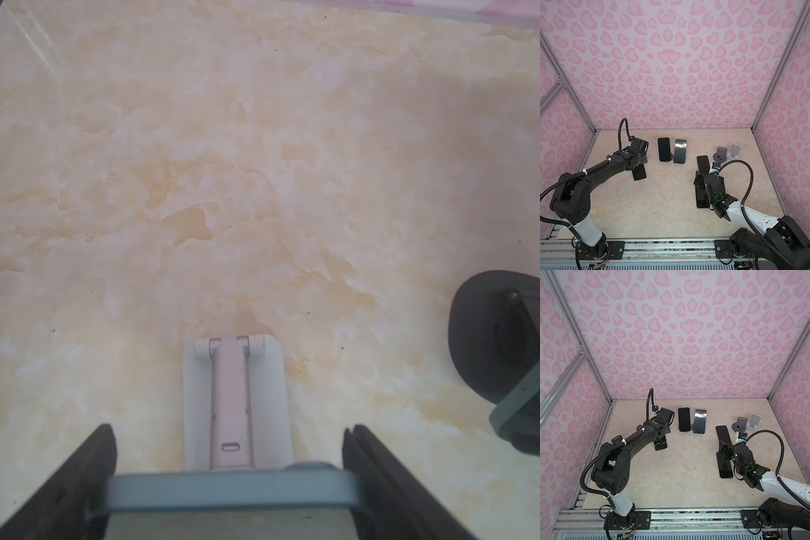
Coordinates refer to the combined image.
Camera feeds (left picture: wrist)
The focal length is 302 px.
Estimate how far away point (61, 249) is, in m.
0.239
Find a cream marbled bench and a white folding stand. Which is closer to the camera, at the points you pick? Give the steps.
Cream marbled bench: pixel (229, 188), depth: about 23.8 cm
White folding stand: pixel (230, 397), depth: about 16.1 cm
Comparison: 16.1 < 23.8
Closer to the camera: white folding stand
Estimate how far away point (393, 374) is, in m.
0.195
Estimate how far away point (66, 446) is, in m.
0.203
